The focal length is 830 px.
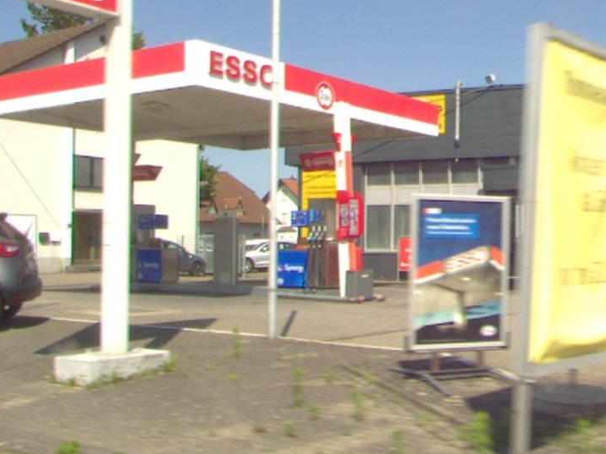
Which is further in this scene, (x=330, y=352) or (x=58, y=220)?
(x=58, y=220)

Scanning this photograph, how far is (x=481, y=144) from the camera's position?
1030 inches

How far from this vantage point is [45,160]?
118 feet

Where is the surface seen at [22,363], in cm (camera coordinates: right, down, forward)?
(-263, 128, 882)

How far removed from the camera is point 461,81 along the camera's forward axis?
87.2 feet

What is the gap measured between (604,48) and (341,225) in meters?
14.3

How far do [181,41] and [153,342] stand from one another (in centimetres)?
812

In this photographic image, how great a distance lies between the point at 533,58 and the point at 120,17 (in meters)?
4.96

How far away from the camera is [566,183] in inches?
168

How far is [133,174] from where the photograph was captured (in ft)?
26.3

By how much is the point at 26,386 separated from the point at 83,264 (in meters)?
29.5

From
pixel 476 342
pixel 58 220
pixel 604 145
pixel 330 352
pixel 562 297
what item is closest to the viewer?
pixel 562 297

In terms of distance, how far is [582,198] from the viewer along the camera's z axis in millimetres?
4286

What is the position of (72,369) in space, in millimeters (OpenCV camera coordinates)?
(-1926, 1179, 7771)

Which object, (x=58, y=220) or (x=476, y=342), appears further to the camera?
(x=58, y=220)

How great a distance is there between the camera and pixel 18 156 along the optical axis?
3508 centimetres

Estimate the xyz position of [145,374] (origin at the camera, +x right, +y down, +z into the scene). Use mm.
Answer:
(-1336, 1261, 7811)

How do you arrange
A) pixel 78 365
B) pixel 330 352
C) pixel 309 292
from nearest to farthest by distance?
pixel 78 365 → pixel 330 352 → pixel 309 292

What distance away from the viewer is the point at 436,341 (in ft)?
22.0

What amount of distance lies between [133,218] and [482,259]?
128 inches

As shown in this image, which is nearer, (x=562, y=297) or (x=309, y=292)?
(x=562, y=297)

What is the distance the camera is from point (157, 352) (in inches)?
317

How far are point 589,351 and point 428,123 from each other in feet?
57.0
